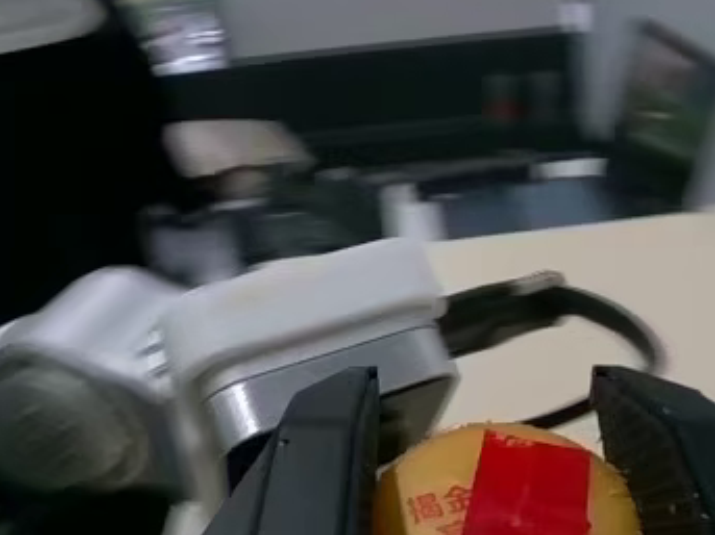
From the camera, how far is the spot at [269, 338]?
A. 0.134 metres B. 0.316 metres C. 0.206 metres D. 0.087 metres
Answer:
A
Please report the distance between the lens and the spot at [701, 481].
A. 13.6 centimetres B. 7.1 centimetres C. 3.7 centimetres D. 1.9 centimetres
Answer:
B
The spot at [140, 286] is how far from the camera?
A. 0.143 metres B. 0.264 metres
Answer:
B
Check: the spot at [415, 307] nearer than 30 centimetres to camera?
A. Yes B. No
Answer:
A
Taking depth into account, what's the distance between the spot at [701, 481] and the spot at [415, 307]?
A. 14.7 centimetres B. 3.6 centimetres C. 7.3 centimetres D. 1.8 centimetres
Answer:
C
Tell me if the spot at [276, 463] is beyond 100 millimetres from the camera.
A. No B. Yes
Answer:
A
